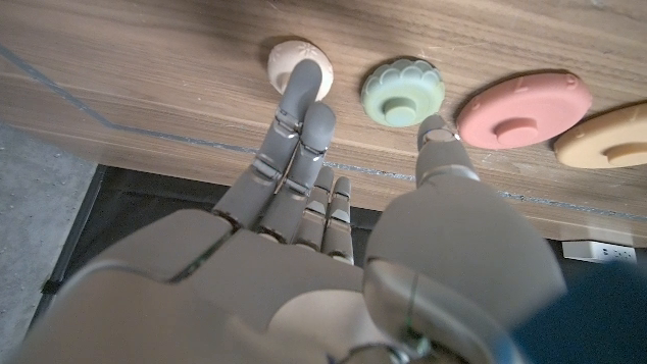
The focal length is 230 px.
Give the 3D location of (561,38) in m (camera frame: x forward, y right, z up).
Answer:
(0.138, 0.143, 0.080)

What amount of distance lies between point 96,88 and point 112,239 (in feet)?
1.420

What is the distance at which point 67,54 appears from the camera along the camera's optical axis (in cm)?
21.4

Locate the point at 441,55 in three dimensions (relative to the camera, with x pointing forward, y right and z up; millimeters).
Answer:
(160, 82, 81)

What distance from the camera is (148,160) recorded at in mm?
474

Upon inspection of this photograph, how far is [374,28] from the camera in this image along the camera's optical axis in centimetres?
15.0

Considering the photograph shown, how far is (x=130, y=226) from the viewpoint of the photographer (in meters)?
0.545

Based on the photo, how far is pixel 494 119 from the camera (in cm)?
18.4

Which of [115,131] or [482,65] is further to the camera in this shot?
[115,131]

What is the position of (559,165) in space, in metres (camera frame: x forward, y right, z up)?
(0.271, 0.284, 0.018)

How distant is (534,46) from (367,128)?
14.0cm

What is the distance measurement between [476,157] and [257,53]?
0.267 m

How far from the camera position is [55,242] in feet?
1.685

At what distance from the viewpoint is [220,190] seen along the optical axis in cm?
57.0

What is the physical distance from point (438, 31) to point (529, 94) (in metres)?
0.079

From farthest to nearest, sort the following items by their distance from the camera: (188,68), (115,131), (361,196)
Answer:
(361,196) > (115,131) > (188,68)

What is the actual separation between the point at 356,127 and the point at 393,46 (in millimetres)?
103

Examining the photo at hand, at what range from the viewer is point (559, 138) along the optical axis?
8.53 inches

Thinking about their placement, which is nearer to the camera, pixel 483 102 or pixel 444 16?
pixel 444 16

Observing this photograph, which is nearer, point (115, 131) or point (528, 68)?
point (528, 68)

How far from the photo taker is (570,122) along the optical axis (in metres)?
0.176

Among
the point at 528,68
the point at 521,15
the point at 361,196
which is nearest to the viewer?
the point at 521,15

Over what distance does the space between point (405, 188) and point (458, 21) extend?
0.302 m
